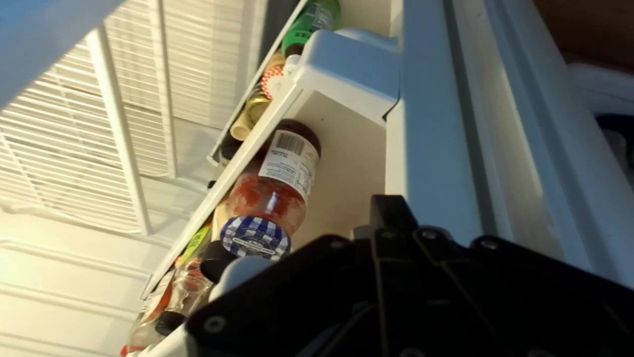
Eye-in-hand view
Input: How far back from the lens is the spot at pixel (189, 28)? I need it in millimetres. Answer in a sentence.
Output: Relative to the camera, the spot at pixel (189, 28) sits at a depth of 686 millimetres.
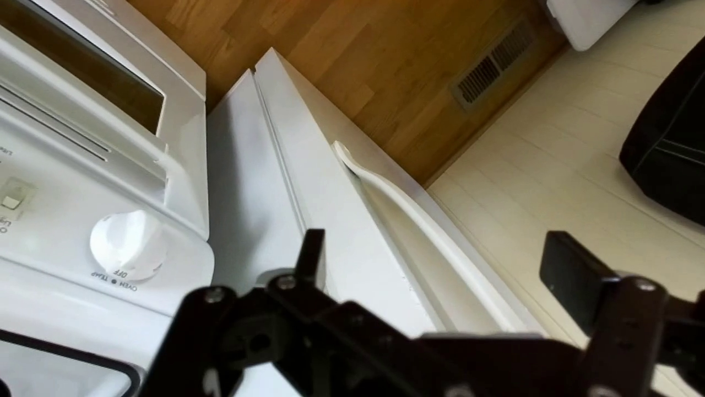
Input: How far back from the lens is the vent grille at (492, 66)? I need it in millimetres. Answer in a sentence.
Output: Relative to the camera, the vent grille at (492, 66) sits at a depth of 1275 millimetres.
